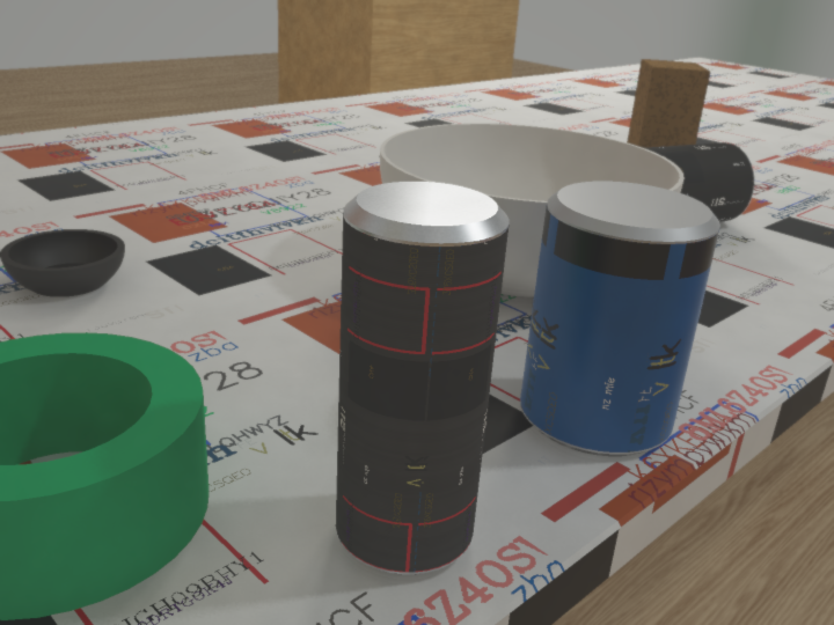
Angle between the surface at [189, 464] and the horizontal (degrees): 90
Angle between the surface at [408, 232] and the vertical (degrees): 45
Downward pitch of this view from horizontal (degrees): 25
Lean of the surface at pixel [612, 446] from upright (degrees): 1
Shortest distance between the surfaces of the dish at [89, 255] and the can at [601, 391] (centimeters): 25.7
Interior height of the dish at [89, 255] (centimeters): 1.8
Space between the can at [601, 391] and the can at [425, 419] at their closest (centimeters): 6.7
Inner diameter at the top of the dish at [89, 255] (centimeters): 6.2
